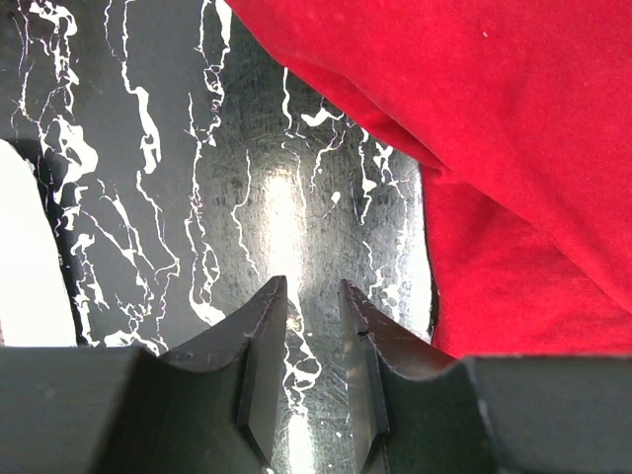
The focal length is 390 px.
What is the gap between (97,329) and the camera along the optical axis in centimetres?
28.7

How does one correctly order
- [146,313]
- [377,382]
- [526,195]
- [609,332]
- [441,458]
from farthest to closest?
1. [146,313]
2. [609,332]
3. [526,195]
4. [377,382]
5. [441,458]

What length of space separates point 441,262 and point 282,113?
0.131 m

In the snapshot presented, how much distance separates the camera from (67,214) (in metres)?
0.265

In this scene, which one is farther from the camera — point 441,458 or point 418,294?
point 418,294

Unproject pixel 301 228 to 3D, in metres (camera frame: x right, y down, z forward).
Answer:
(-0.010, -0.008, 0.245)

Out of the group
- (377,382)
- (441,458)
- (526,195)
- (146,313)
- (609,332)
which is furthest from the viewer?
(146,313)

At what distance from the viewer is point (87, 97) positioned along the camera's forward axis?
242mm

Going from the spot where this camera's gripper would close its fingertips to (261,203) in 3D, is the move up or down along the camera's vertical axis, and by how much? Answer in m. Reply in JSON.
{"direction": "up", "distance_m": 0.043}

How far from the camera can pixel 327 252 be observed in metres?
0.247

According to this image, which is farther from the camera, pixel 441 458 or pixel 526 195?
pixel 526 195

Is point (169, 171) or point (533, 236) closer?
point (533, 236)

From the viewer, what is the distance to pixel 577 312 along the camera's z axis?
22.0 centimetres

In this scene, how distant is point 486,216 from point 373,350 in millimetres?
166

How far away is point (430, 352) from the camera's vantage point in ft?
0.264

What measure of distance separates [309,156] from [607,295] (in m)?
0.188

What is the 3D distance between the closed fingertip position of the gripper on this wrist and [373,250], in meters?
0.101

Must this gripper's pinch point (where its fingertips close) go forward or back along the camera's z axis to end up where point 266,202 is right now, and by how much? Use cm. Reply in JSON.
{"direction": "forward", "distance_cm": 9.5}

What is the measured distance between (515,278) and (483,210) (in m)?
0.045

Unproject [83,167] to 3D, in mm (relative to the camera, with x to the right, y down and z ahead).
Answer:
(-156, -49, 255)

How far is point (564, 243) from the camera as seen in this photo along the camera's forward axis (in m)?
0.206

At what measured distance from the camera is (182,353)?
7.8 cm

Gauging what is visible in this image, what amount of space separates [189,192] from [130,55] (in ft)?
0.289

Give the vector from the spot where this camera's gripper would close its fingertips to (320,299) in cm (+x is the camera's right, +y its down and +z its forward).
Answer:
(0.4, 2.0, 10.7)

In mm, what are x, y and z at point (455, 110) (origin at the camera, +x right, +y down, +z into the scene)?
(70, -66, 193)

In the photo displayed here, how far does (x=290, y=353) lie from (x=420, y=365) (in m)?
0.209

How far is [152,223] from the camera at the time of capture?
0.848 ft
